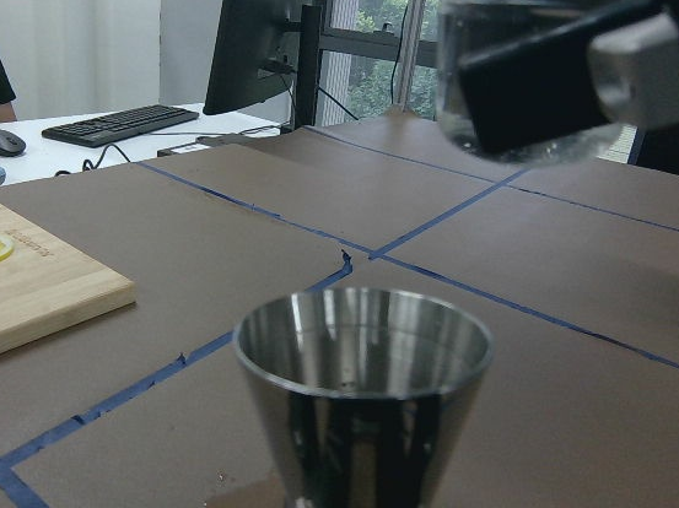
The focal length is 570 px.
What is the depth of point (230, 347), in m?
0.412
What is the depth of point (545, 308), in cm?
52.2
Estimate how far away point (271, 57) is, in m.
1.186
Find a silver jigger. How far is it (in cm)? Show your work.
Location: (380, 433)
Opposite edges: (254, 398), (472, 398)
Size in pixels = 472 - 254 = 218 px
True size ≈ 7.8 cm
Depth = focal length × true size / size in pixels = 570 × 7.8 / 218 = 20.4 cm
